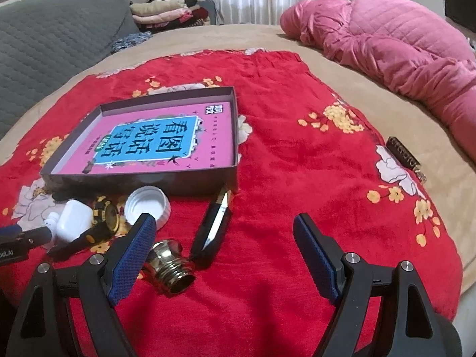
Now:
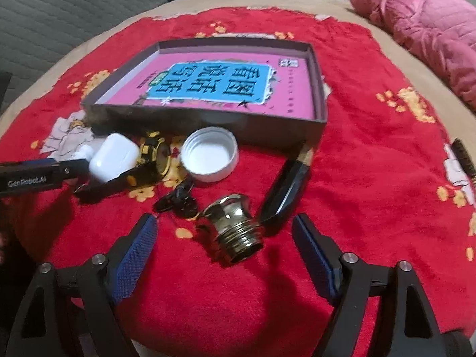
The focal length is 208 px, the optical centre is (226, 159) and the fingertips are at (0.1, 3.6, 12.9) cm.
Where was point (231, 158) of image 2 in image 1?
[163, 210]
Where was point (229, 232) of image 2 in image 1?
[162, 269]
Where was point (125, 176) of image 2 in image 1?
[85, 235]
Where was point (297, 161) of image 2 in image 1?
[216, 204]
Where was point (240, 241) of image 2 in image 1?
[172, 275]
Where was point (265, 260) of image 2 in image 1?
[201, 287]
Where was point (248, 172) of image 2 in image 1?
[181, 219]
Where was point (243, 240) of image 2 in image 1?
[175, 273]
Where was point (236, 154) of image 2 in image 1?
[167, 206]
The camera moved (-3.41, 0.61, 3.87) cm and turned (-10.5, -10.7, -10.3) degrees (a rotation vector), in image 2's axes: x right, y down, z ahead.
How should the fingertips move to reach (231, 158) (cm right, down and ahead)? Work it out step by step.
In image 1: (163, 210)
Lens distortion: too large to triangulate
Depth ≈ 17.3 cm
Right of the camera = (x - centre x) * depth / focal length = (231 - 226) * 17.3 / 208 = 0.4 cm
Down from the camera = (y - centre y) * depth / focal length = (158 - 159) * 17.3 / 208 = -0.1 cm
From the fingertips = (right, down, depth) - fingertips = (0.4, -0.1, 17.3) - (0.1, 3.6, 12.9) = (0.3, -3.7, 4.4) cm
Would the fingertips close on that exact spot? no
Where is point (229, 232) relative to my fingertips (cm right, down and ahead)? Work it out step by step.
In image 1: (162, 269)
Lens distortion: too large to triangulate
Depth ≈ 11.8 cm
Right of the camera ≈ 0.2 cm
Down from the camera ≈ 4.3 cm
From the fingertips = (right, down, depth) - fingertips = (0.2, 4.3, 11.8) - (0.1, 3.6, 12.9) = (0.1, 0.7, -1.1) cm
Would the fingertips close on that exact spot? yes
